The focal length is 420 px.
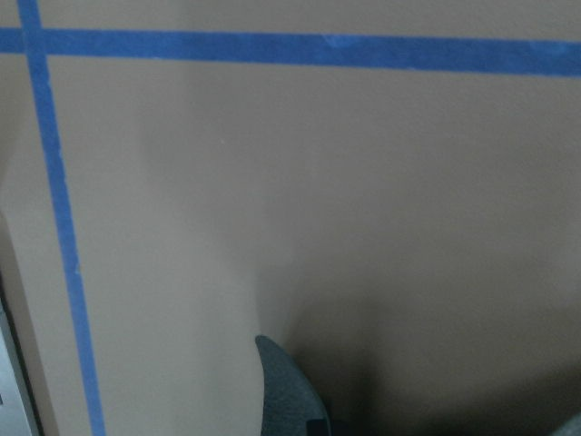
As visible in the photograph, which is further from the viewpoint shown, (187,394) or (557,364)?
(187,394)

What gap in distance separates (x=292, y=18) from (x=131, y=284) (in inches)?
5.52

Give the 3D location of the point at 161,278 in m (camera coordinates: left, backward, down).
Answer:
(0.061, -0.196, 0.029)

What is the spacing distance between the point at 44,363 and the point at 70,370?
17 mm

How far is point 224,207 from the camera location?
175 mm

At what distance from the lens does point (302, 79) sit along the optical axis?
0.488 feet

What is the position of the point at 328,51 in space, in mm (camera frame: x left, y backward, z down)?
(-13, -143, -57)

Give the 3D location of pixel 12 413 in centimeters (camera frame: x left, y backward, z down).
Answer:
(16.6, -24.7, 11.7)

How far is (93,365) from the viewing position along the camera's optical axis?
229 millimetres

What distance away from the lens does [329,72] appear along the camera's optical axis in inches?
5.74

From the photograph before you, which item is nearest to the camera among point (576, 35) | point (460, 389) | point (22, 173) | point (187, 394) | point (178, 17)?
point (576, 35)

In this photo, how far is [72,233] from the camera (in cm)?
20.1

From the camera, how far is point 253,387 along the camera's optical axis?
0.20m

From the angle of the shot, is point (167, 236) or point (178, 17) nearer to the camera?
point (178, 17)

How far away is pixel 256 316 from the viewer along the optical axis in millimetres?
189

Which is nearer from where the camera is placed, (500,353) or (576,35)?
(576,35)

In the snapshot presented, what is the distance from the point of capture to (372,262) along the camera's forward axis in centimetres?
16.6

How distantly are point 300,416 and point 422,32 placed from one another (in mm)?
149

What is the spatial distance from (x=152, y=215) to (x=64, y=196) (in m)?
0.04

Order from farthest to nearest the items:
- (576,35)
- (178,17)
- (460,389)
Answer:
(460,389) > (178,17) > (576,35)

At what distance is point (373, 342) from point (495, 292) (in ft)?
0.17

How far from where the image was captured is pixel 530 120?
13.5 centimetres

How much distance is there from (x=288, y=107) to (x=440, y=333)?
0.353ft
